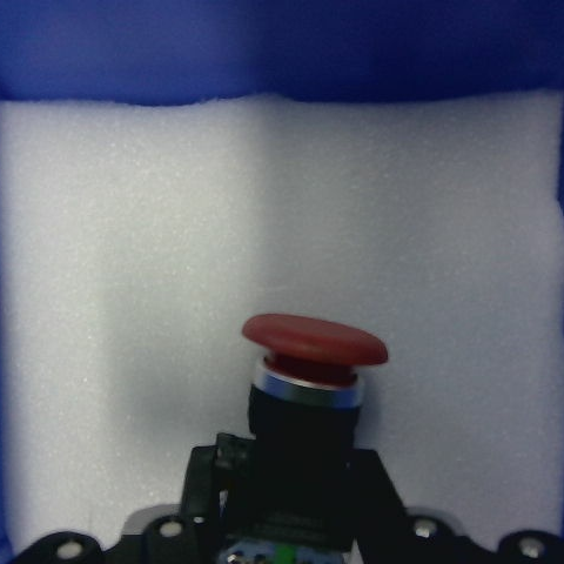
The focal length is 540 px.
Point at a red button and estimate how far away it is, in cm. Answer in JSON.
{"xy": [314, 341], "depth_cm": 13.7}
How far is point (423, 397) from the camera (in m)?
0.165
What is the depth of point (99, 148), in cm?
16.6
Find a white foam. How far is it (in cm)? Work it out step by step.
Location: (223, 235)
Opposite edges: (1, 329), (562, 319)
Apparent span = √((562 − 1)² + (329 − 319)²) = 561 px
Real span ≈ 17.0 cm
Depth = focal length × real span / apparent span = 540 × 17.0 / 561 = 16.4 cm
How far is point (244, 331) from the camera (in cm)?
15.0
